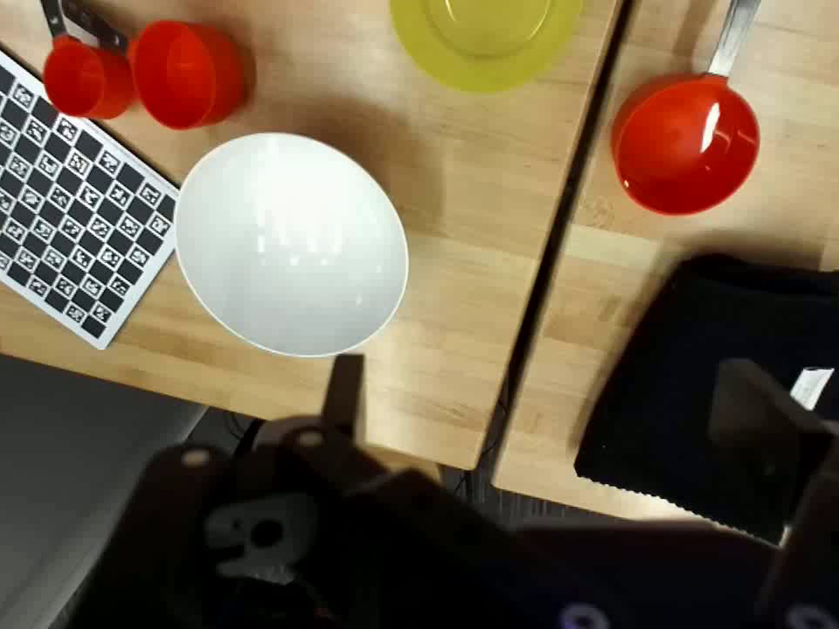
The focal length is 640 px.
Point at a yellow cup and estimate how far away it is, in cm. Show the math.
Position in the image: (486, 44)
Opposite edges: (402, 46), (565, 46)
Size in the image = 565 - 402 = 163 px
True size: about 10.9 cm
Distance = focal length * true size / size in the image = 640 * 10.9 / 163 = 42.8 cm
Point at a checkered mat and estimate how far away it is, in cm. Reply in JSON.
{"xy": [17, 169], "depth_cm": 54.5}
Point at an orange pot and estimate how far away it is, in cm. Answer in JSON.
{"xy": [683, 148], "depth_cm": 45.7}
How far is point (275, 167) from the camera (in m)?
0.477
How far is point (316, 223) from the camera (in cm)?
50.3
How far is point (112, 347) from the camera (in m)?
0.630
